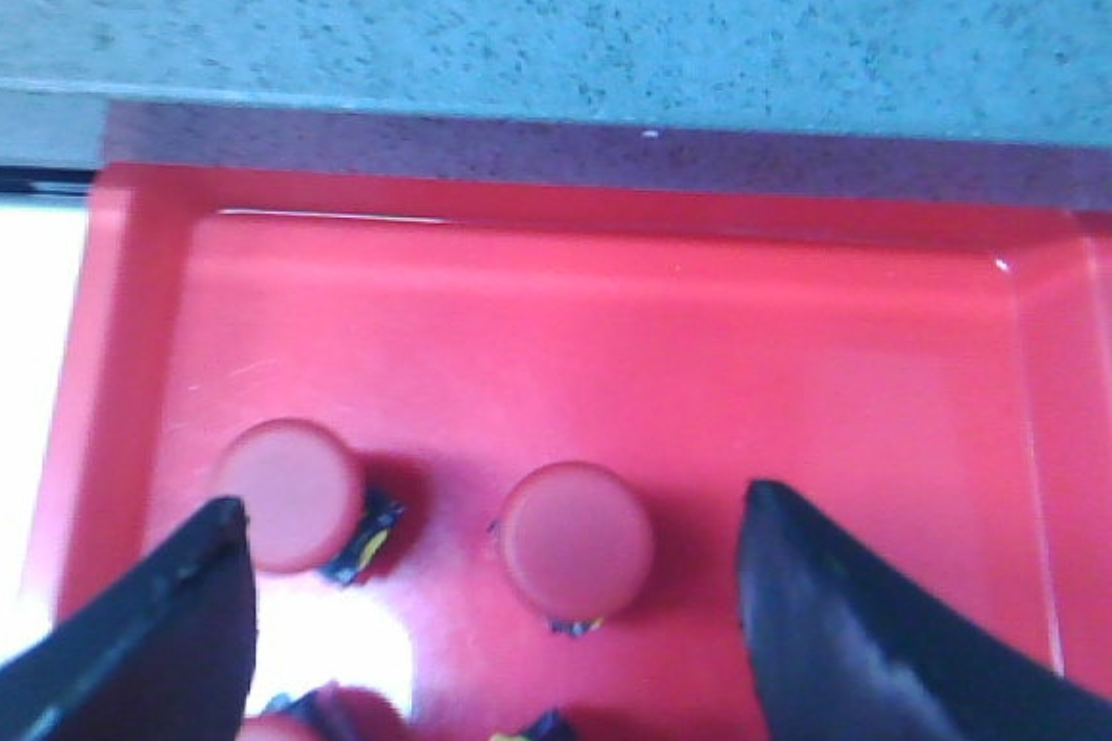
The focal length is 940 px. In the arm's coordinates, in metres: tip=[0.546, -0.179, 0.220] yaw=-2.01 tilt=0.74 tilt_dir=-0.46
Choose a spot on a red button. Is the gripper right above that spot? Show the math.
Red button: at (297, 478)
Where the gripper would land: (500, 639)
Gap right in the image ≈ -0.050 m
Gap up in the image ≈ 0.033 m
Image right, in the arm's axes = (cos(yaw), sin(yaw)) = (cos(-2.01), sin(-2.01)) = (-0.425, -0.905)
Image up, in the arm's axes = (-sin(yaw), cos(yaw)) = (0.905, -0.425)
Move = gap right × image right + gap up × image up = -0.050 × (-0.425, -0.905) + 0.033 × (0.905, -0.425) = (0.051, 0.031) m
New position = tip + move = (0.546, -0.179) + (0.051, 0.031) = (0.597, -0.148) m
Length of the move = √(0.051² + 0.031²) = 0.060 m
Lined up (within 0.02 m)? 0.060 ≥ 0.02, so no
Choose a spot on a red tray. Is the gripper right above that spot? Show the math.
Red tray: at (901, 358)
Where the gripper would land: (500, 639)
Gap right in the image ≈ 0.134 m
Gap up in the image ≈ 0.085 m
Image right, in the arm's axes = (cos(yaw), sin(yaw)) = (cos(-2.01), sin(-2.01)) = (-0.425, -0.905)
Image up, in the arm's axes = (-sin(yaw), cos(yaw)) = (0.905, -0.425)
Move = gap right × image right + gap up × image up = 0.134 × (-0.425, -0.905) + 0.085 × (0.905, -0.425) = (0.020, -0.157) m
New position = tip + move = (0.546, -0.179) + (0.020, -0.157) = (0.566, -0.336) m
Length of the move = √(0.020² + (-0.157)²) = 0.158 m
Lined up (within 0.02 m)? 0.158 ≥ 0.02, so no
